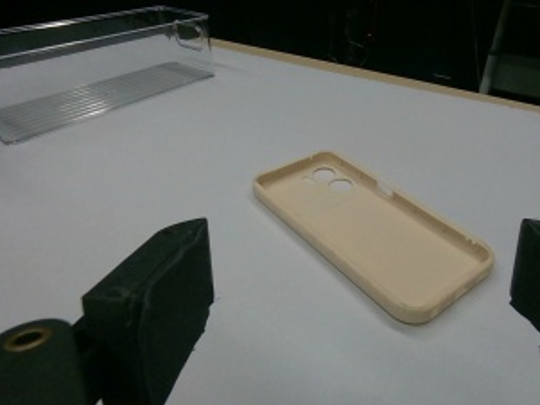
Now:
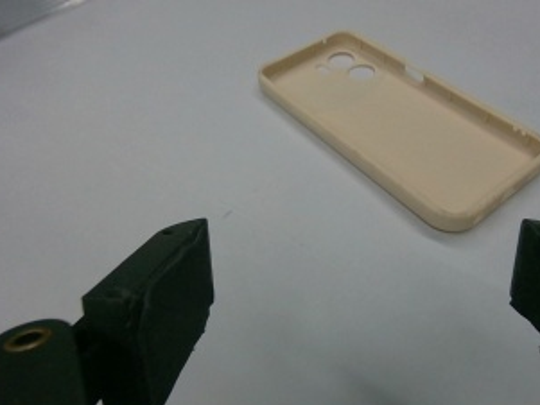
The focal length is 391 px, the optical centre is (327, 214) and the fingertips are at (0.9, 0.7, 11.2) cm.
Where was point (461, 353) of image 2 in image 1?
out of view
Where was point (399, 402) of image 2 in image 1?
out of view
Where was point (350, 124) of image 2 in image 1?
[329, 228]
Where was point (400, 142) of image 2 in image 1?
[371, 245]
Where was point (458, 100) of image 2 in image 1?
[420, 213]
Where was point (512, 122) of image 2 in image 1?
[464, 233]
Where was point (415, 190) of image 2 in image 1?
[381, 286]
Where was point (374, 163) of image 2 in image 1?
[347, 262]
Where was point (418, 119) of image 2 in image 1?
[387, 226]
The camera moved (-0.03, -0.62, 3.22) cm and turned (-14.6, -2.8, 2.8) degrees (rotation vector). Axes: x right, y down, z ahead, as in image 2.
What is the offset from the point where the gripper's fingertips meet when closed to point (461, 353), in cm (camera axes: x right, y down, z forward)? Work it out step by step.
Match in image 1: out of view, so can't triangulate
Estimated depth ≈ 14.5 cm
Right of the camera = (x - centre x) · depth / focal length = (461 - 327) · 14.5 / 391 = 5.0 cm
Down from the camera = (y - centre y) · depth / focal length = (353 - 214) · 14.5 / 391 = 5.2 cm
Offset = (right, down, depth) - fingertips = (5.0, 5.2, 14.5) - (0.9, 0.7, 11.2) = (4.1, 4.5, 3.3) cm
Would closing now pinch that exact spot? no
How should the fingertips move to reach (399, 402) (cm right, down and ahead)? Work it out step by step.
Match in image 1: out of view, so can't triangulate
Estimated depth ≈ 13.6 cm
Right of the camera = (x - centre x) · depth / focal length = (399 - 327) · 13.6 / 391 = 2.5 cm
Down from the camera = (y - centre y) · depth / focal length = (402 - 214) · 13.6 / 391 = 6.5 cm
Offset = (right, down, depth) - fingertips = (2.5, 6.5, 13.6) - (0.9, 0.7, 11.2) = (1.6, 5.8, 2.4) cm
Would closing now pinch that exact spot? no
